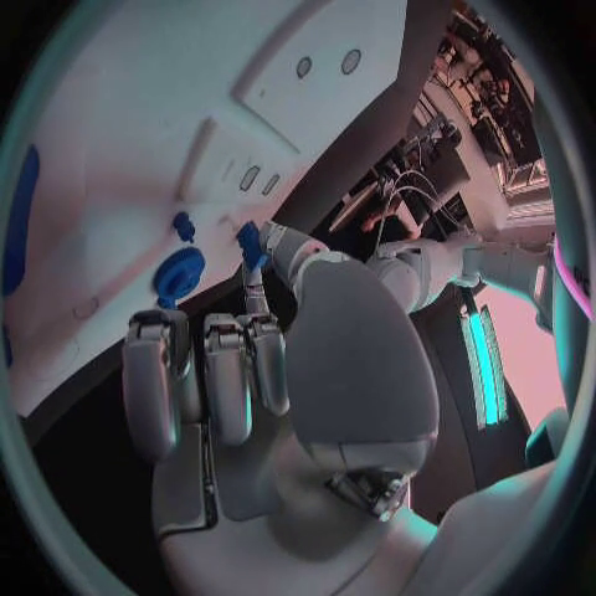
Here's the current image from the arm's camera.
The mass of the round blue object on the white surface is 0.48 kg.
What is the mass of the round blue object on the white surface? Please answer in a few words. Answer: 0.48 kg
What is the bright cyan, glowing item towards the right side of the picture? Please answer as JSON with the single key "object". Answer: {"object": "light"}
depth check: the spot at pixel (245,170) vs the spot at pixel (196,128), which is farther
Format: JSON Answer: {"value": "spot at pixel (245,170)"}
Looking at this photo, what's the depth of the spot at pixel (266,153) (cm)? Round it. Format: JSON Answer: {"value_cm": 12}
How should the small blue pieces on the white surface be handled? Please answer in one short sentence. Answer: Grip each piece gently but securely, and avoid knocking the others off the surface.
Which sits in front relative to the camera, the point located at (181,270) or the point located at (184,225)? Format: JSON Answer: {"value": "point located at (184,225)"}
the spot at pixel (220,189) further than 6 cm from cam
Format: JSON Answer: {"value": true}
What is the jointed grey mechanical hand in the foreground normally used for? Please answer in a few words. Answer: Grasping and manipulating objects
